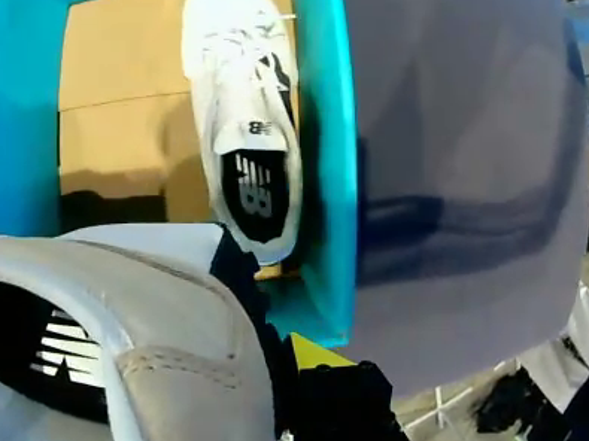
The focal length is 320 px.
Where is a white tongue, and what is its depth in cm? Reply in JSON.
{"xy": [254, 133], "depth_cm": 21.6}
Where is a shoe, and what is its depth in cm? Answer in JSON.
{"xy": [240, 72], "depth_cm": 22.2}
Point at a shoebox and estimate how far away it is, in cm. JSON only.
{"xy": [48, 139], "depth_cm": 28.4}
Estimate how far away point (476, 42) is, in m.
0.325
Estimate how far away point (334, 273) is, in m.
0.232
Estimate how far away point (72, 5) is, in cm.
27.7
